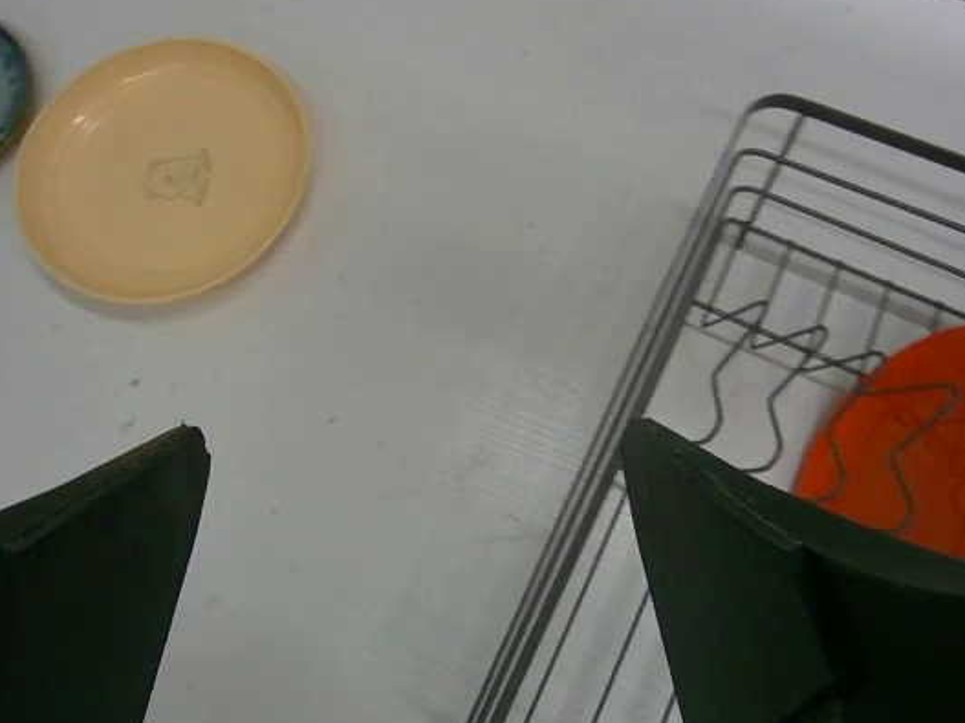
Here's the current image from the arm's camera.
Can the hand, opened 10 cm, get around the plate seen at (165,169)? Reply YES or NO. Answer: NO
How long would a straight line from the plate seen at (165,169) to the dish rack seen at (845,238) be, in cm? Just the number. Answer: 44.8
